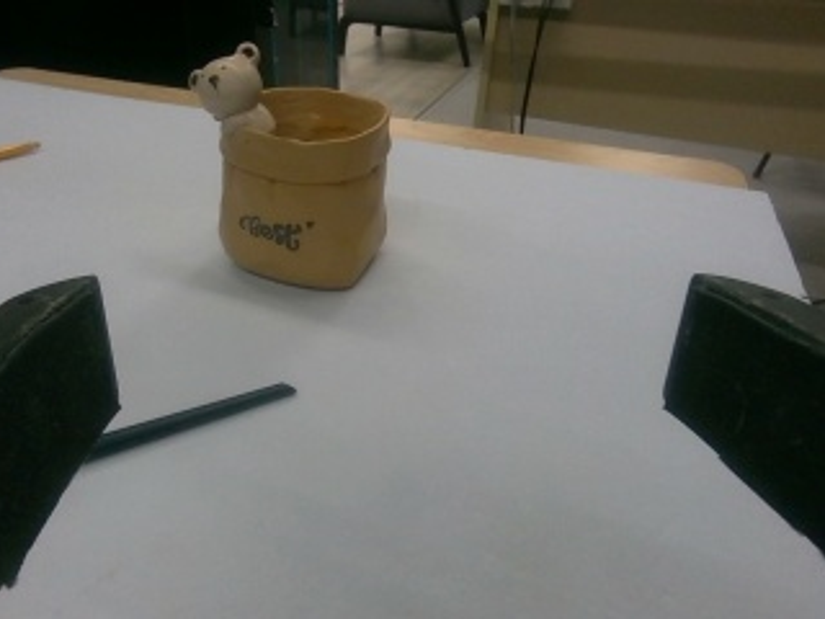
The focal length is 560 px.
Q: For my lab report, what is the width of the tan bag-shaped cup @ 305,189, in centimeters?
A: ~7.5 centimeters
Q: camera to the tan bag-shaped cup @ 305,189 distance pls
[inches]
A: ~9.6 inches
